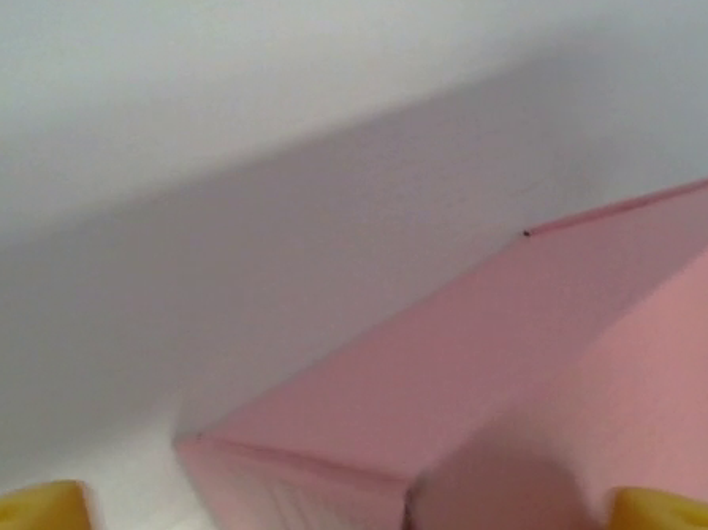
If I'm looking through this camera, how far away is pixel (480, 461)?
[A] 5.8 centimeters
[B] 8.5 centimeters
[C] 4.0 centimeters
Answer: B
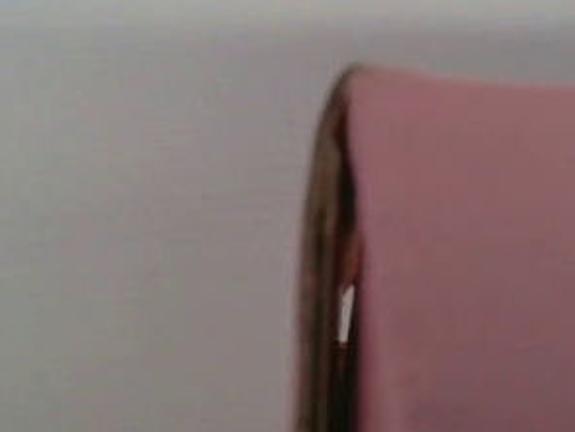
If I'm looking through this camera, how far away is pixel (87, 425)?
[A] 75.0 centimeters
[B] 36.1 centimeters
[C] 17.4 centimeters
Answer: C
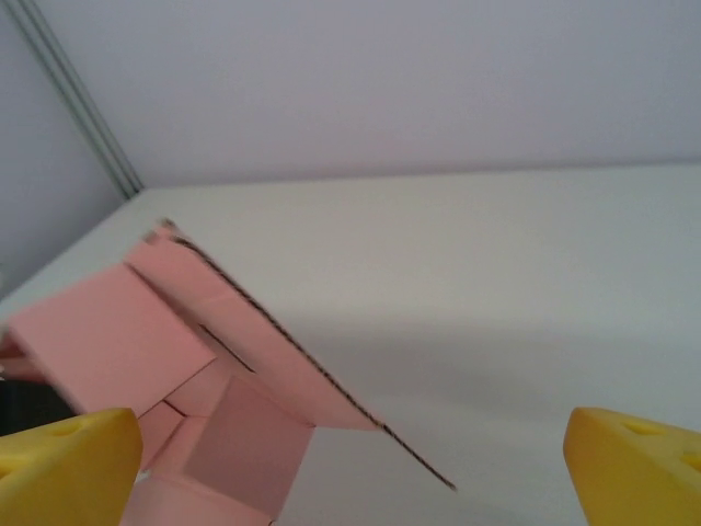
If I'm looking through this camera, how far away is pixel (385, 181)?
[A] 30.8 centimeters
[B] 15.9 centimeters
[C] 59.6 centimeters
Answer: C
